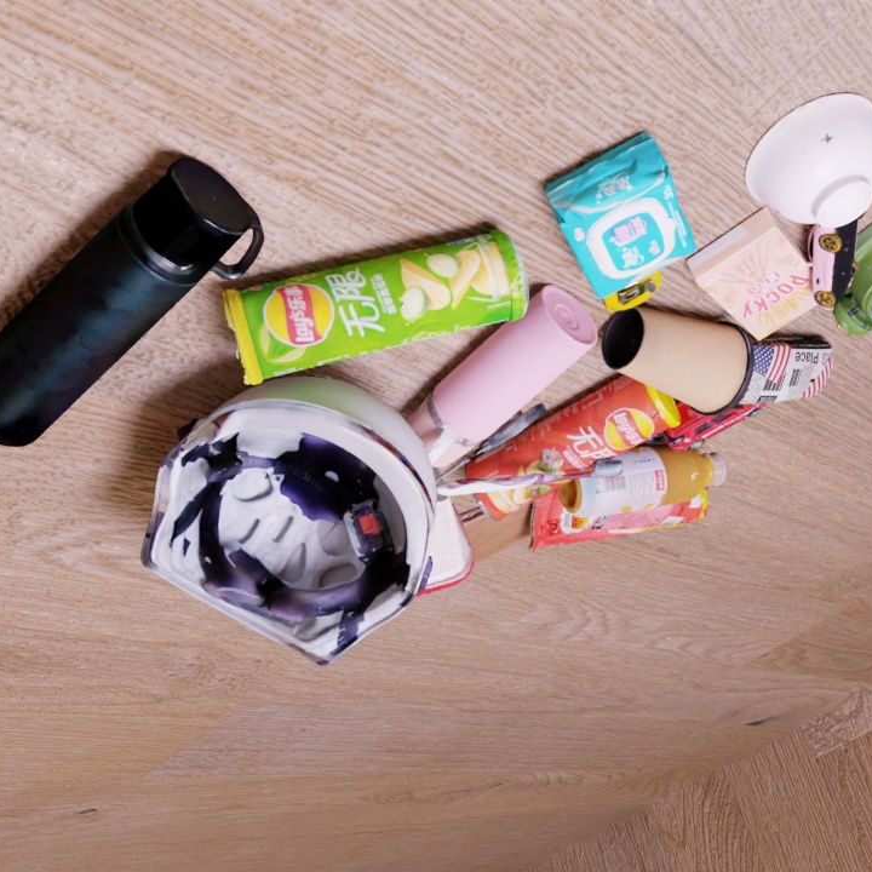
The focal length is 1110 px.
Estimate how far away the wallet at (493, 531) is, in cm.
127.8
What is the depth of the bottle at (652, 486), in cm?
120.0
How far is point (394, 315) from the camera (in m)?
0.795
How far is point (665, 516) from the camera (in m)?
1.238
